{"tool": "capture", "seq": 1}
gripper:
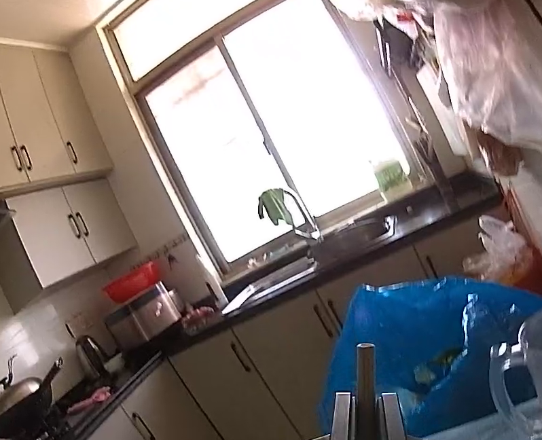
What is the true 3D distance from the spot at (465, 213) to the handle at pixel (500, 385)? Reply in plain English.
Around 3.4 feet.
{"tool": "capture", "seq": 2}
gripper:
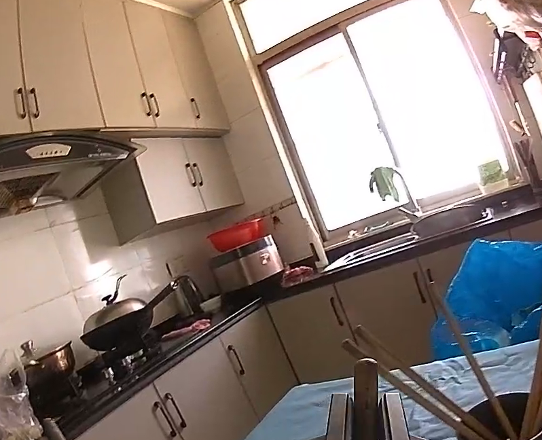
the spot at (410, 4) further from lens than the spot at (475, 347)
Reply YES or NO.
YES.
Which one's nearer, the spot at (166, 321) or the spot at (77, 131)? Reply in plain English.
That's the spot at (77, 131).
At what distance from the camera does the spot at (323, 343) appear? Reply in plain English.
Estimated at 5.8 feet.
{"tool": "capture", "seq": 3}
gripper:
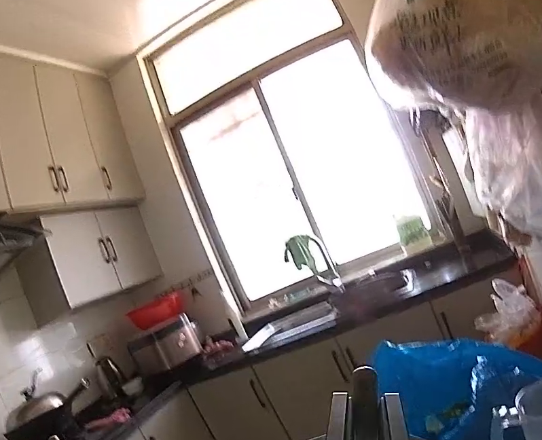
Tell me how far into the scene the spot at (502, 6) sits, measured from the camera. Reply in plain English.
Estimated at 1.2 feet.
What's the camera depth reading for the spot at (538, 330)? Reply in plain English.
Estimated at 3.3 feet.
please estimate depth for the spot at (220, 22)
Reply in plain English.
7.5 feet.
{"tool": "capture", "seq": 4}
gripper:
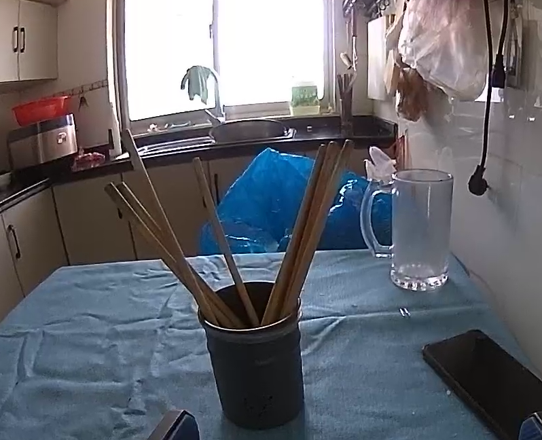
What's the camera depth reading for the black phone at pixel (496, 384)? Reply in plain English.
It's 1.0 feet away.
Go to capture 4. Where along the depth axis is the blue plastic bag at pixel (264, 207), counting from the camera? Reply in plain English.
3.0 feet.
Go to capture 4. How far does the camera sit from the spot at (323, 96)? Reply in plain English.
Depth: 6.9 feet.
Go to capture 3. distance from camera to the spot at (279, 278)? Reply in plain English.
Its depth is about 7.4 feet.
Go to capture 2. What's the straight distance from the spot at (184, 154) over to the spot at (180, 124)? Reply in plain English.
Close to 0.6 feet.
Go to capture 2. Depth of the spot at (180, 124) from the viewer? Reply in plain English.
The spot at (180, 124) sits about 6.9 feet away.
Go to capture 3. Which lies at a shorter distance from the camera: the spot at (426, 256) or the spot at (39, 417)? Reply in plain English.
Should be the spot at (39, 417).
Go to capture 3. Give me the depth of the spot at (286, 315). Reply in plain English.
6.6 feet or so.
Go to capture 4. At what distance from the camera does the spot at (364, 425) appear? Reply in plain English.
About 1.0 feet from the camera.
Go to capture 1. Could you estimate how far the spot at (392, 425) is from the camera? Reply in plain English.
It's about 0.3 feet away.
